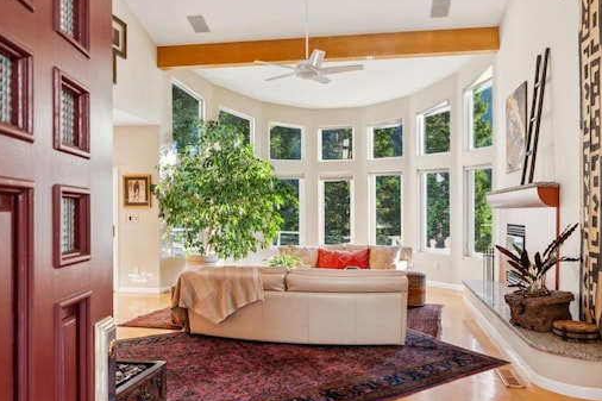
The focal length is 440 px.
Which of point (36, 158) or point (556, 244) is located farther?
point (556, 244)

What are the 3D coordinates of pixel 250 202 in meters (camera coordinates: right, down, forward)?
(-0.78, 0.04, 6.85)

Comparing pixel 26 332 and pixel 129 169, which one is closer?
pixel 26 332

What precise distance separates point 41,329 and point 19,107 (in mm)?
289

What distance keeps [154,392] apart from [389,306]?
309cm

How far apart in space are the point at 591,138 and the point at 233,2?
4458mm

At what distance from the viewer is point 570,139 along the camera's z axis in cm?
365

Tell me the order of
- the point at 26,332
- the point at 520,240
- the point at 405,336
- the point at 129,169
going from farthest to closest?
the point at 129,169 → the point at 520,240 → the point at 405,336 → the point at 26,332

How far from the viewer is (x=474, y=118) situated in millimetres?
7106

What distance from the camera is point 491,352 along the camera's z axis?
3.96 meters

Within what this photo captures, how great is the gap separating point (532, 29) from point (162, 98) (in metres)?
5.18

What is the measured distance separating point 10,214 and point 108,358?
377 mm

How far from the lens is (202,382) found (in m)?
3.31

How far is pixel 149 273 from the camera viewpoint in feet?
22.6

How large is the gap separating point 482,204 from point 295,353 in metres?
4.43

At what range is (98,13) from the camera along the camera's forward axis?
800 mm

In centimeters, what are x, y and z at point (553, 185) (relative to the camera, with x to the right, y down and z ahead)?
(225, -14, 383)

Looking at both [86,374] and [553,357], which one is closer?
[86,374]

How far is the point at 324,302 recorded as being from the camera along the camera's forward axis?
4.06 m

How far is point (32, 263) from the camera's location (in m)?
0.58

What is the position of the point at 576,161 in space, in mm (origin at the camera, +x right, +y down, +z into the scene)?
(2267, -323, 3538)

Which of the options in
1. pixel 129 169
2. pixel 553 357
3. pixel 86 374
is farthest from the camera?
pixel 129 169

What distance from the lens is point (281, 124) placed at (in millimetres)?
9522
